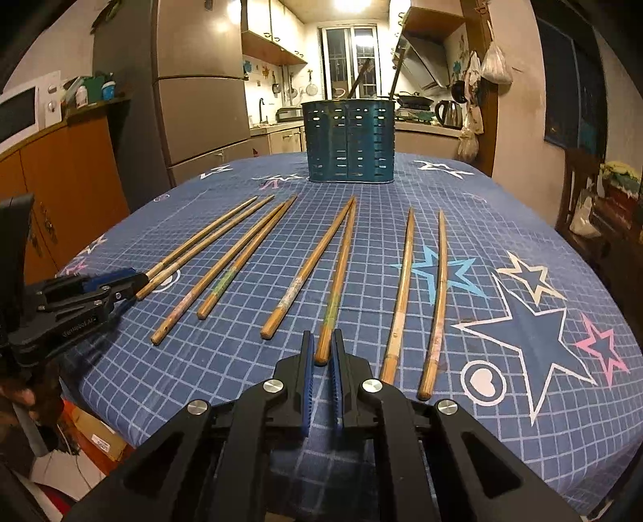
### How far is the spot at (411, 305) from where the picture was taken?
15.0 cm

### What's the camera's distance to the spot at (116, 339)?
13.5 cm

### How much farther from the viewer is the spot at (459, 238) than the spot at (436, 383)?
11.2 cm

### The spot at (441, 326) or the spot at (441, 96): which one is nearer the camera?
the spot at (441, 326)

